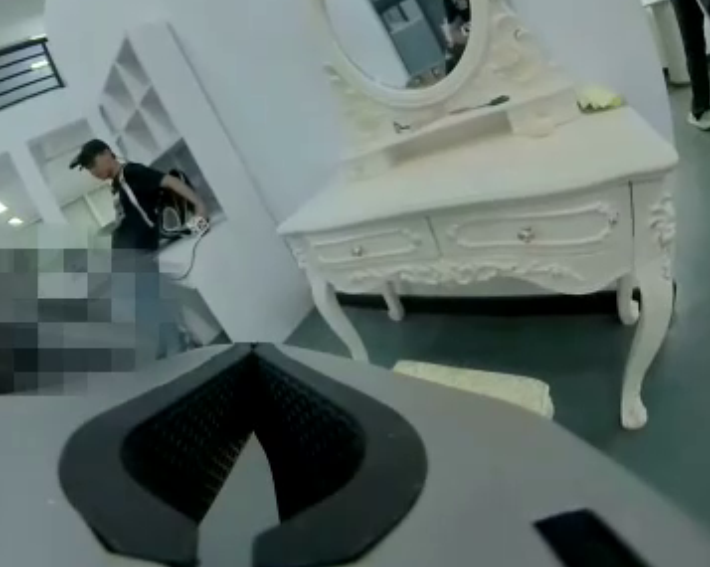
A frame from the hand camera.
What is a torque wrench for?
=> It tightens a bolt or nut to a set torque.
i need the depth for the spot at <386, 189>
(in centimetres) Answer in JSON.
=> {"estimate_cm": 79.5}
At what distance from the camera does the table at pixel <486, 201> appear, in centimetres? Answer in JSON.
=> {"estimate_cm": 56.8}
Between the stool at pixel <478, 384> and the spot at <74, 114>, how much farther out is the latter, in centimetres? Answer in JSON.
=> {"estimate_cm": 115.7}
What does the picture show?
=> A gripper's view of a room with an ornate white dressing table and mirror, with a person in a black cap standing to the left.
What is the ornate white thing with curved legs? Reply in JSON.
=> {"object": "dressing table"}
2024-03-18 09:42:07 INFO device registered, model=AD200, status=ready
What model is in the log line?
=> AD200
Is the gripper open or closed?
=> It looks partly open.
